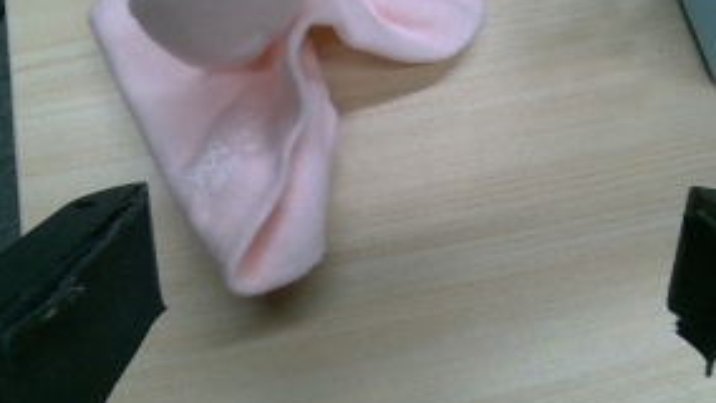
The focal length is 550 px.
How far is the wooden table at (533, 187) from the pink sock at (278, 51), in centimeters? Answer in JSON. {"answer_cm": 8.1}
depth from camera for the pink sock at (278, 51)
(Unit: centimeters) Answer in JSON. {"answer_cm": 14.3}
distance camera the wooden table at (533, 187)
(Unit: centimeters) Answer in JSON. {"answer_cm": 15.7}
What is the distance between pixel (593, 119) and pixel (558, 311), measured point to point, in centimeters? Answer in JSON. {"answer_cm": 5.9}
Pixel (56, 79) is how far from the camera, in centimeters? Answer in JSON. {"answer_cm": 15.3}
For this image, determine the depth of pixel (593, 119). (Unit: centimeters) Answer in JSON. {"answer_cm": 16.3}
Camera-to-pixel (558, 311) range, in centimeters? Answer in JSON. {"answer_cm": 15.1}
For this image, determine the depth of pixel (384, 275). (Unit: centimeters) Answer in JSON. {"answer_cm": 14.9}
